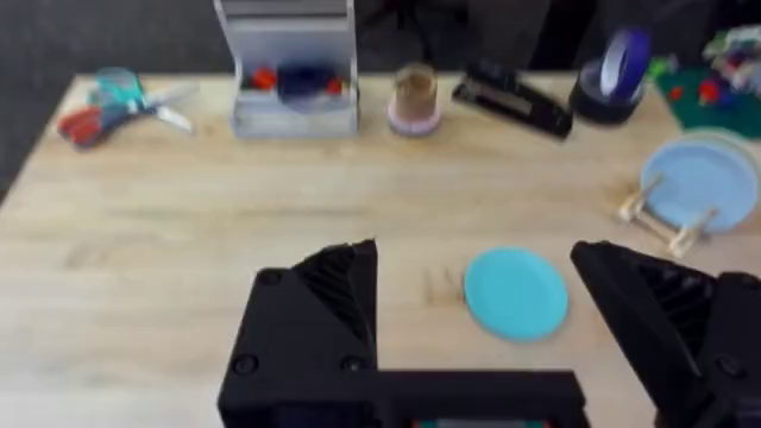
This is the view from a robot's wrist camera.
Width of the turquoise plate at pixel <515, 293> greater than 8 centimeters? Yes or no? yes
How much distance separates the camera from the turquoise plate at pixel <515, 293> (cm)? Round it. 50 centimeters
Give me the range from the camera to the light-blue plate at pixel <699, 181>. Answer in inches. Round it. 19 inches
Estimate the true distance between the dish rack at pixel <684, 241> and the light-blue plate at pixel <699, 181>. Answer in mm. 76 millimeters
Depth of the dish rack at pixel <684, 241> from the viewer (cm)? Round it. 52 centimeters
